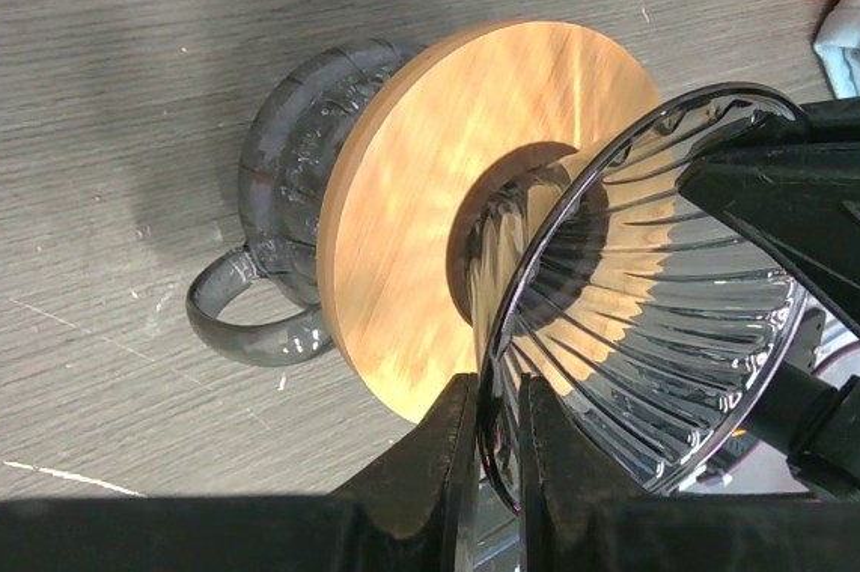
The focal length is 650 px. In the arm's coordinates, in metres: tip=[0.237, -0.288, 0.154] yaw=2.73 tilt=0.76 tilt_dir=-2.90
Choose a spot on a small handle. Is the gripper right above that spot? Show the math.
Small handle: pixel (286, 342)
Going straight down, the gripper lands at: (417, 337)
Gap right in the image ≈ -0.026 m
Gap up in the image ≈ -0.006 m
Image right, in the arm's axes = (cos(yaw), sin(yaw)) = (cos(2.73), sin(2.73)) = (-0.916, 0.400)
Image up, in the arm's axes = (-sin(yaw), cos(yaw)) = (-0.400, -0.916)
Move = gap right * image right + gap up * image up = -0.026 * (-0.916, 0.400) + (-0.006) * (-0.400, -0.916) = (0.026, -0.005) m
Target = tip + move = (0.237, -0.288) + (0.026, -0.005) = (0.263, -0.293) m
Distance to move = sqrt(0.026^2 + (-0.005)^2) = 0.026 m
Lined up (within 0.02 m)? 0.026 >= 0.02, so no
